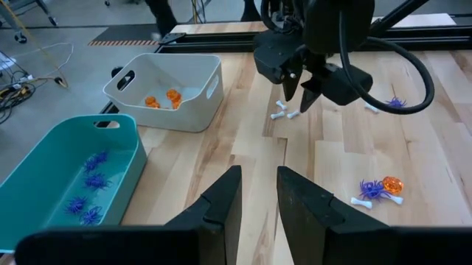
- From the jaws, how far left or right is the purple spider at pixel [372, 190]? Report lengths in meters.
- Right: 0.165 meters.
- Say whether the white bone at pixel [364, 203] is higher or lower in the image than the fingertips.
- Lower.
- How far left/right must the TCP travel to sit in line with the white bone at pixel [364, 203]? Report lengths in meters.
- Right: 0.150 meters.
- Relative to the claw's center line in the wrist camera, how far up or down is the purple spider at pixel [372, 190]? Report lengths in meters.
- Down: 0.118 meters.
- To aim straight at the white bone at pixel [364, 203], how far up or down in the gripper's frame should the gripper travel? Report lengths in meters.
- Down: 0.129 meters.
